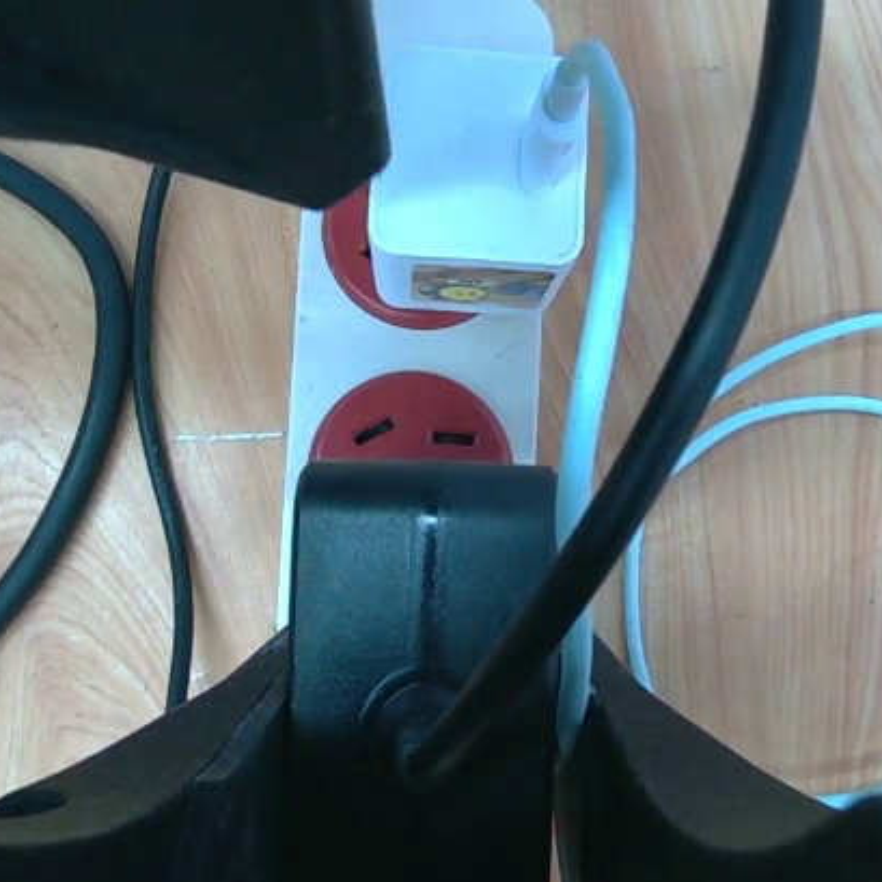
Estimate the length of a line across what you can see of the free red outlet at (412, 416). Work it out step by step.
Physical size ≈ 3.0 cm
Edge pixels: (327, 414), (495, 418)
Size in the image = √((495 − 327)² + (418 − 414)²) = 168 px
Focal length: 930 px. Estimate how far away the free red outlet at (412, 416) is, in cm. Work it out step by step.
Distance from the camera = focal length × physical size / size in the image = 930 × 3.0 / 168 = 16.6 cm
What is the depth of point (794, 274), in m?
0.205
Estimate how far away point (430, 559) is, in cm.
10.2
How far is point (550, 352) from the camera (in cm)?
20.1
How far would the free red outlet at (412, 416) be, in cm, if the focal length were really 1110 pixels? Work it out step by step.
Distance from the camera = focal length × physical size / size in the image = 1110 × 3.0 / 168 = 19.8 cm
